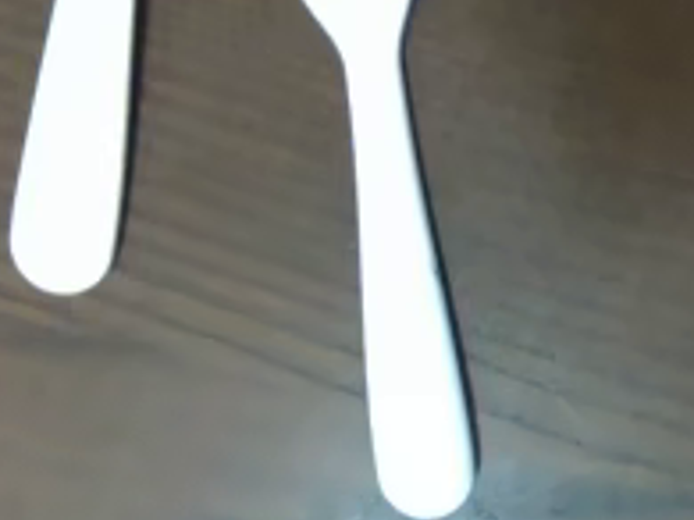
- How far does the camera sit from point <126, 393> (mm)? No need to be exact.
- 278 mm.
- How far is point <468, 439> from where the picture was taken (mm)? No need to be exact.
- 259 mm.
- Along the viewing direction, how far away is point <197, 518> (mm)? No need to be exact.
- 276 mm.
- Point <90, 425> to point <158, 76>, how far (mm)? No need to be exact.
- 80 mm.
